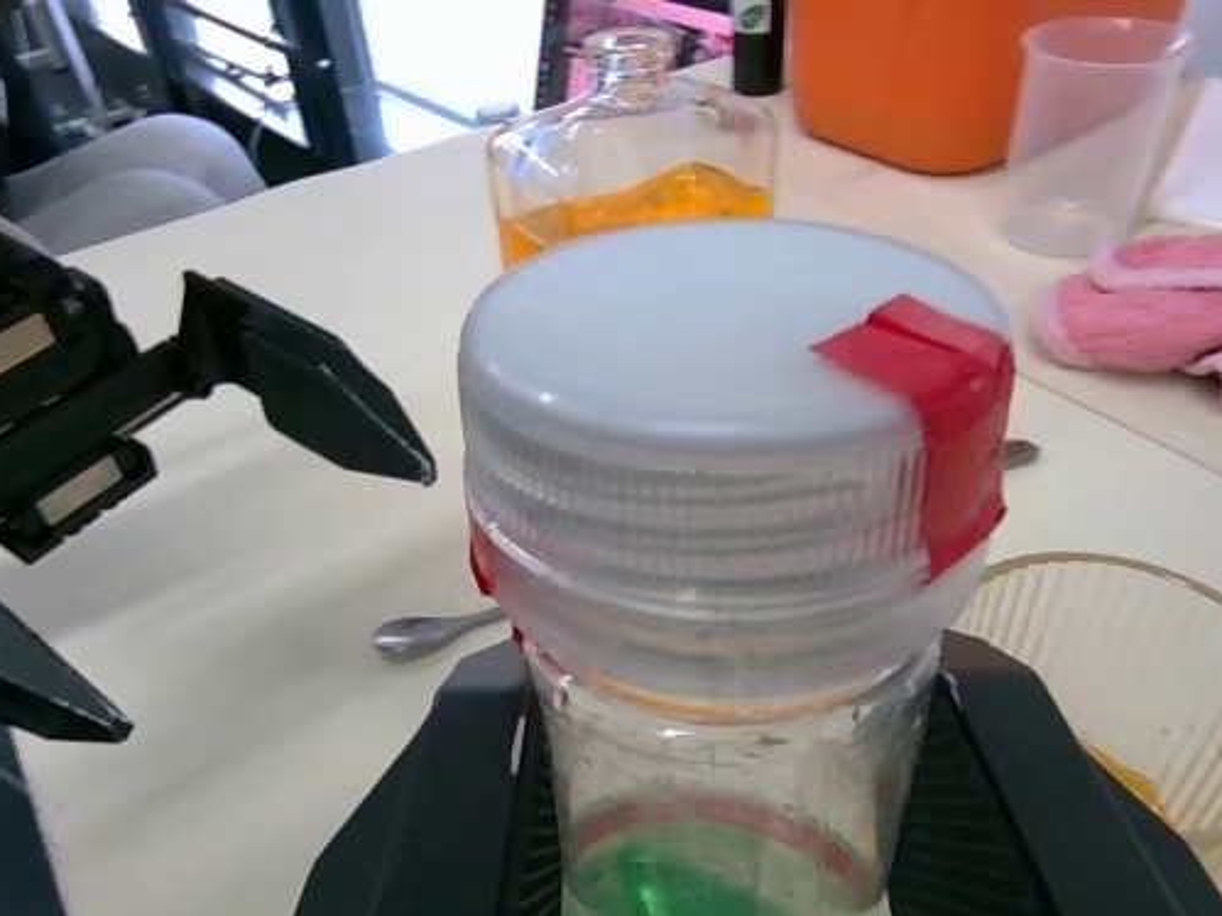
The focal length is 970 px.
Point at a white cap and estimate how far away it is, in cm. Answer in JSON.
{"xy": [696, 495], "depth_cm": 5.6}
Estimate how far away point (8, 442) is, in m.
0.182
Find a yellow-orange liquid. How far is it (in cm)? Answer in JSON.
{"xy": [691, 189], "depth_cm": 31.3}
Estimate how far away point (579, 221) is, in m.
0.303
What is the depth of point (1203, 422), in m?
0.373
